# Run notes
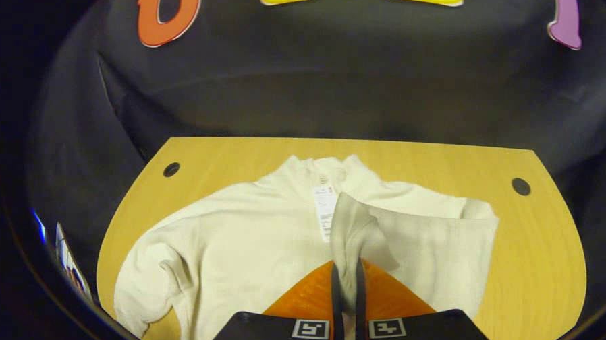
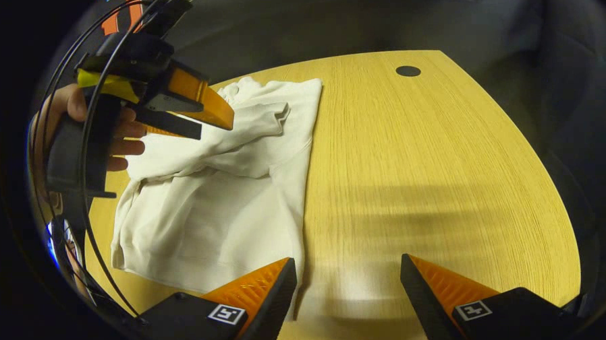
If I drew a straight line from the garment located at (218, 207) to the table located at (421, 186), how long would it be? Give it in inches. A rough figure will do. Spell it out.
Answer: ten inches
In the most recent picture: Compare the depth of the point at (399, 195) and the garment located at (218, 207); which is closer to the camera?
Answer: the point at (399, 195)
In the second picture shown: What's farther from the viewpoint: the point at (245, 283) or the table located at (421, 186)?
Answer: the table located at (421, 186)
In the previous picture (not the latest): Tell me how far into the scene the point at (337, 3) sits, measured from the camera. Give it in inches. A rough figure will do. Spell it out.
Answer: ten inches
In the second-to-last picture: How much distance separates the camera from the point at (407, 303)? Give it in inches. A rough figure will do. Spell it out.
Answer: three inches
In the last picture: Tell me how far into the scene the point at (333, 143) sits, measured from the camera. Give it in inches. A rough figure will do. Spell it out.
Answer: twelve inches
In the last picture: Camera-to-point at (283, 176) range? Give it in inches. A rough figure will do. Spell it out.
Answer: ten inches
